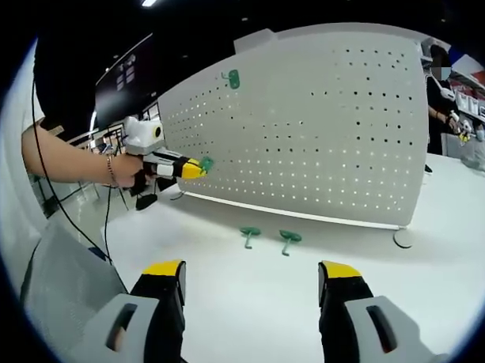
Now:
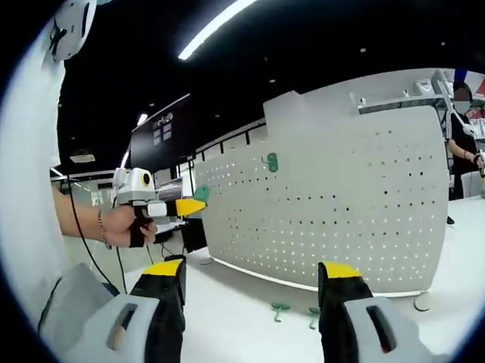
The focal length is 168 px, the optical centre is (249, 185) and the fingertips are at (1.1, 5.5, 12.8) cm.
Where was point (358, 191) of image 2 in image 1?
[327, 118]
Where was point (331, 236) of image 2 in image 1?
[300, 164]
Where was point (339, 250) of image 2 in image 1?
[309, 179]
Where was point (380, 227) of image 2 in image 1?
[352, 158]
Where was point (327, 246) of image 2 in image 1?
[297, 175]
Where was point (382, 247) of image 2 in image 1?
[355, 180]
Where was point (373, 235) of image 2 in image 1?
[344, 166]
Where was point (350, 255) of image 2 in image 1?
[321, 185]
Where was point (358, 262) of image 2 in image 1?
[329, 194]
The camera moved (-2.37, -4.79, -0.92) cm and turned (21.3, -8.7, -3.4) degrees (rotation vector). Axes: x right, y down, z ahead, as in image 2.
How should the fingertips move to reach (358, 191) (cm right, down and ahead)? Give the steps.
Match in image 1: (327, 118)
Lens distortion: too large to triangulate
Depth by eye: about 25.7 cm
Right of the camera: about 19.7 cm
Down from the camera: about 1.2 cm
From the fingertips = (right, down, depth) - fingertips = (19.7, 1.2, 25.7) - (1.1, 5.5, 12.8) = (18.6, -4.3, 12.9) cm
Between the fingers? no
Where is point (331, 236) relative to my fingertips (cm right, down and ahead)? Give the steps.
Match in image 1: (300, 164)
Lens distortion: too large to triangulate
Depth by eye: about 29.7 cm
Right of the camera: about 16.5 cm
Down from the camera: about 10.3 cm
From the fingertips = (right, down, depth) - fingertips = (16.5, 10.3, 29.7) - (1.1, 5.5, 12.8) = (15.4, 4.8, 16.9) cm
Between the fingers? no
